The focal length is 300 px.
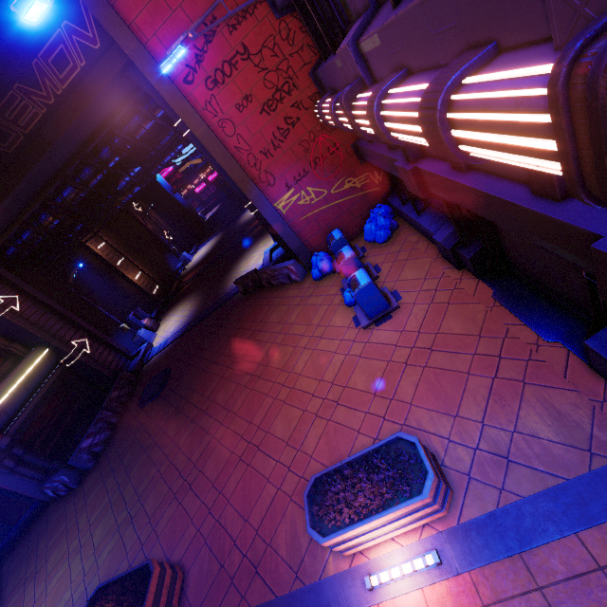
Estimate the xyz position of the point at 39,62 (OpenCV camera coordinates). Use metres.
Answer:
(-8.60, -7.86, 9.88)

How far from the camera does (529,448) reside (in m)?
4.51

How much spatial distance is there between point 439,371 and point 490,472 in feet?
6.55

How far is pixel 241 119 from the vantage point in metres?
9.72

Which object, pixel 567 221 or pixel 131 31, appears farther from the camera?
pixel 131 31

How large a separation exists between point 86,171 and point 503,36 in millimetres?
18179

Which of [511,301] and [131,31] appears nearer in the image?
[511,301]

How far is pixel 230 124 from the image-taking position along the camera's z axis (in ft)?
32.0

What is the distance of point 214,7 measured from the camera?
22.0 ft

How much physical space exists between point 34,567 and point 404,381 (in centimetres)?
1459

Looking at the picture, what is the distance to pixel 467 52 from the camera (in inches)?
109

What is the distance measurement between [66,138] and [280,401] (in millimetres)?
12715

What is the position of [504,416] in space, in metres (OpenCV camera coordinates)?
(3.29, 1.86, 4.98)

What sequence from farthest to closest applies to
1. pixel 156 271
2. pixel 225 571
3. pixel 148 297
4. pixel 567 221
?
pixel 156 271 > pixel 148 297 > pixel 225 571 > pixel 567 221

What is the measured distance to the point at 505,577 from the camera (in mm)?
3822

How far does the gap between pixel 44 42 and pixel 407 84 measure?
41.1 feet

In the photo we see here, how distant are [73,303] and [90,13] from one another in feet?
49.3

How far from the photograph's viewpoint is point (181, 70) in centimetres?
890

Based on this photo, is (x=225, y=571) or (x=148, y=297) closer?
(x=225, y=571)

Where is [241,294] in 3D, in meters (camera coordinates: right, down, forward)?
(-3.28, -0.48, 16.03)

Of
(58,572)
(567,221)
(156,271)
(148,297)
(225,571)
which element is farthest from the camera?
(156,271)

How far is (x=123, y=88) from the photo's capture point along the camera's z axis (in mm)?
11797

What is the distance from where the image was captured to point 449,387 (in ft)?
19.2
